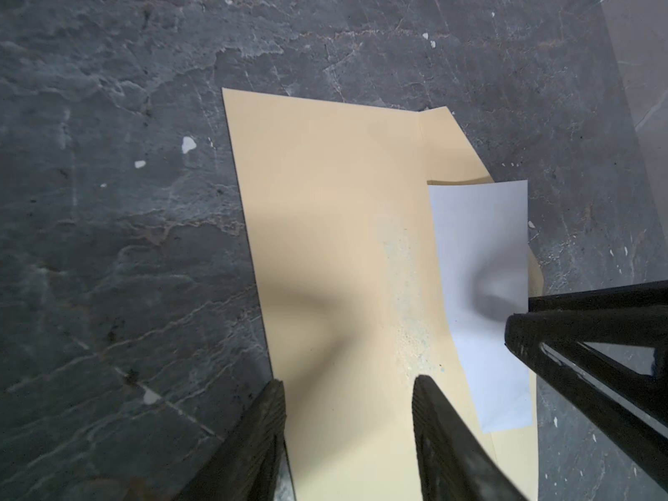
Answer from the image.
What distance separates the spot at pixel <117, 326> from the camera? Tell me briefly.
=> Estimated at 8.8 centimeters.
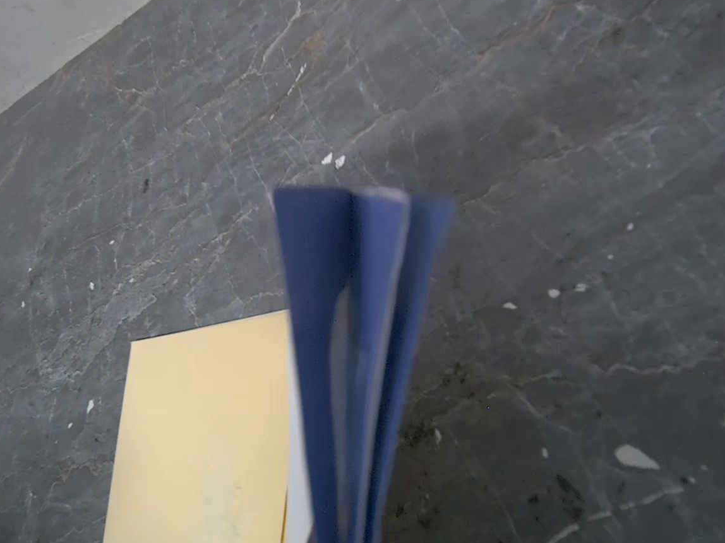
What distance separates the spot at pixel <547, 142> from the camera? Tell me briefly.
=> Estimated at 15.3 centimeters.
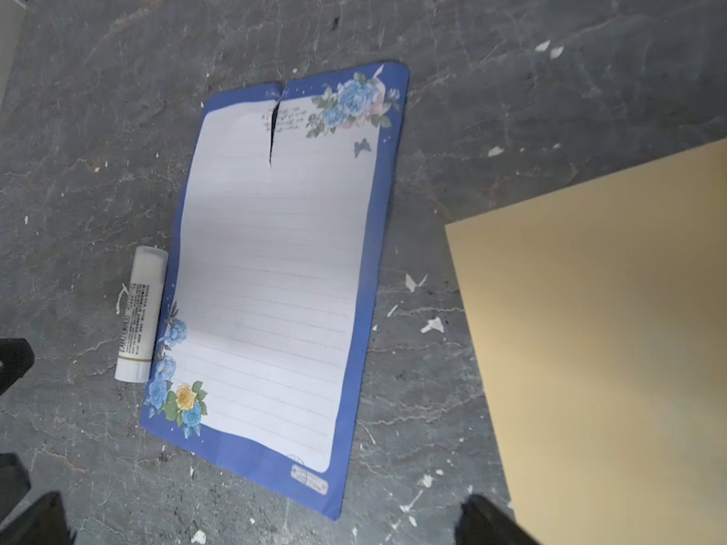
What distance separates the spot at pixel <613, 259> from the camera? Tell me briefly.
=> Estimated at 20.9 centimeters.
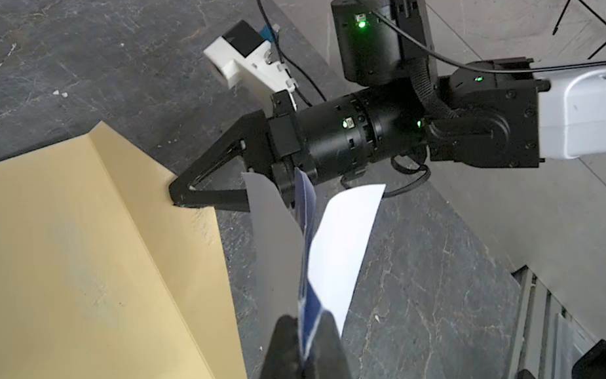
What distance separates the spot at pixel <25, 279> from the camera? Tell me briefly.
=> Estimated at 31.2 centimeters.
